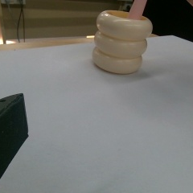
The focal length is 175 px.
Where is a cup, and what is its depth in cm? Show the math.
Position in the image: (122, 42)
Opposite edges: (94, 36), (146, 48)
Size in the image = √((146 - 94)² + (48 - 36)²) = 53 px
Physical size ≈ 9.8 cm
Distance = focal length · physical size / size in the image = 175 · 9.8 / 53 = 32.4 cm
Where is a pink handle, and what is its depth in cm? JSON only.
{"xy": [137, 8], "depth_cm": 30.3}
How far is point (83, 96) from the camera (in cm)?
26.0
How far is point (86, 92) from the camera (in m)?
0.27
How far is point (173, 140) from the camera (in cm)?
20.6
